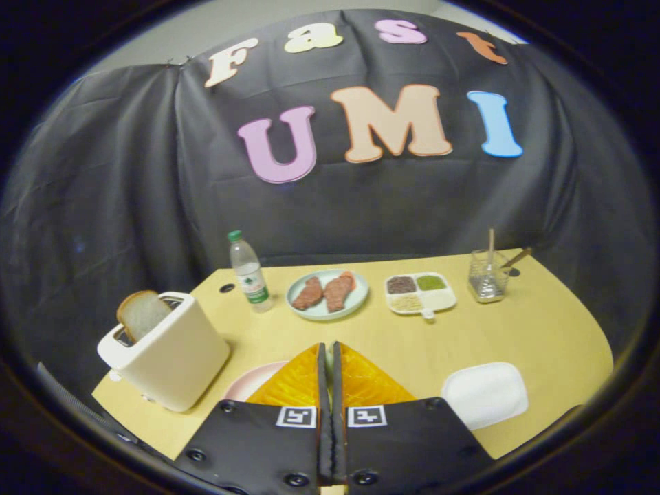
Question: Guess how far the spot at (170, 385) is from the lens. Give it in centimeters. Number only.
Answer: 21.6

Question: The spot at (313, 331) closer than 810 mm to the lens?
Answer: yes

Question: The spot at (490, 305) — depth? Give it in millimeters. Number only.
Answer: 405

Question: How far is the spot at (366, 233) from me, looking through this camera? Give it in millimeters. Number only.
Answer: 827

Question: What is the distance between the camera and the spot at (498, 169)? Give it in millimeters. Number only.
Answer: 600

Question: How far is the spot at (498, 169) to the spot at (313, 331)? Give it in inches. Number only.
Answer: 33.6

